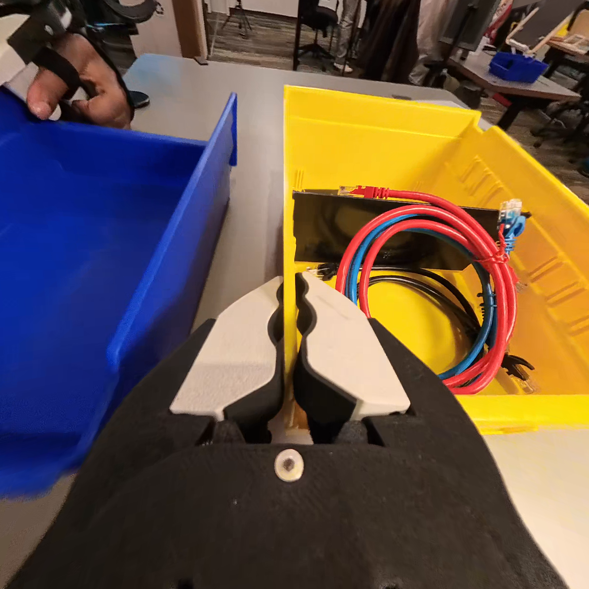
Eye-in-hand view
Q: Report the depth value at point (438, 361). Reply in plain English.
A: The camera sees point (438, 361) at a depth of 0.203m.
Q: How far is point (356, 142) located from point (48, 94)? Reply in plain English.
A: Measured in 3D, the distance from point (356, 142) to point (48, 94) is 0.301m.
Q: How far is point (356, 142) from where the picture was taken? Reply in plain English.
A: The scene depth at point (356, 142) is 0.278m.
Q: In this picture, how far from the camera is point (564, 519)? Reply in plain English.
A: The range from the camera to point (564, 519) is 0.156m.
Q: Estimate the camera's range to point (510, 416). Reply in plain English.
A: From where the picture was taken, point (510, 416) is about 0.118m away.
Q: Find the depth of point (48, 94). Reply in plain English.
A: Seen from the camera, point (48, 94) lies at a depth of 0.227m.
